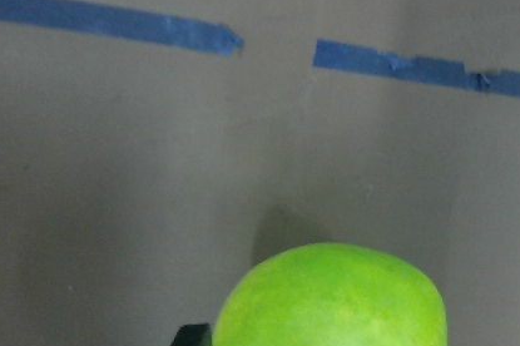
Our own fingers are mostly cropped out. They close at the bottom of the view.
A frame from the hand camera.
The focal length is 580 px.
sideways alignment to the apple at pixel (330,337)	Left: 1.5 cm.
